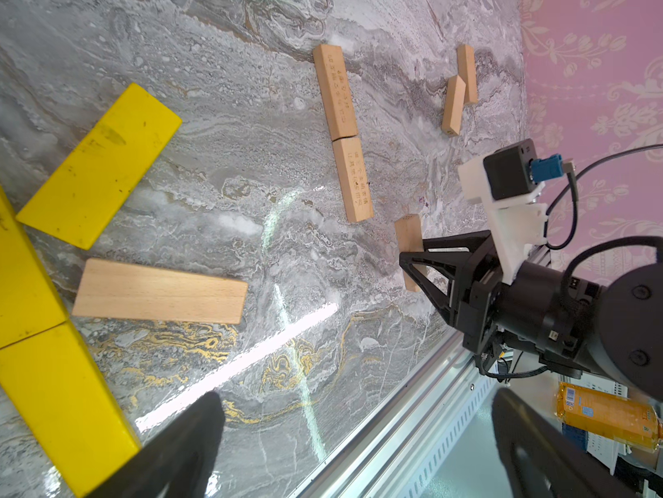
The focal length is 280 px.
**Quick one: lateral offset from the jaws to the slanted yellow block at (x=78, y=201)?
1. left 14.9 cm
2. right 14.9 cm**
1.

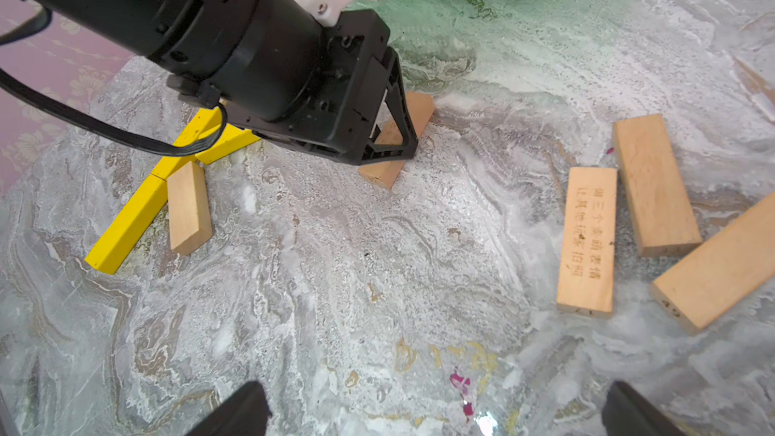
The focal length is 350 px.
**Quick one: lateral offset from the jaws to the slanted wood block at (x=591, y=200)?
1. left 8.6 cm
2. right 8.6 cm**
2.

